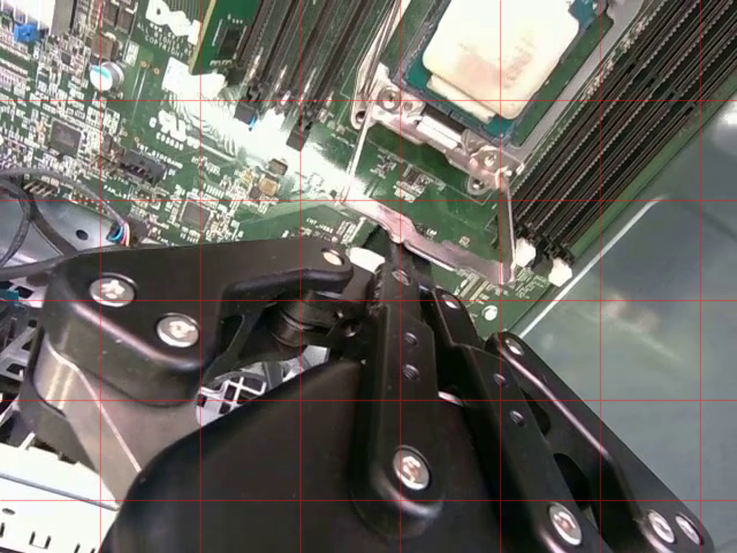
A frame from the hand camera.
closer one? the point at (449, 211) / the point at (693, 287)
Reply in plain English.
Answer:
The point at (693, 287) is the nearer one.
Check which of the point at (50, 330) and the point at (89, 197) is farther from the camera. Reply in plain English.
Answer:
the point at (89, 197)
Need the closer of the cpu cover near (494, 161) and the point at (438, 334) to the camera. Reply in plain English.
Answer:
The point at (438, 334) is in front.
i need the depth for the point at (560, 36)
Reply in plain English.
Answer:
It's roughly 15.5 centimeters from the lens.
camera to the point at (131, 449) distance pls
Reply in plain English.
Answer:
Approximately 6.0 centimeters.
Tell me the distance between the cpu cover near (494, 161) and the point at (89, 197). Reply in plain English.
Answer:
They're about 17.4 centimeters apart.
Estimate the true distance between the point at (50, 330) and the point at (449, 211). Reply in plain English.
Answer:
About 16.1 centimeters.
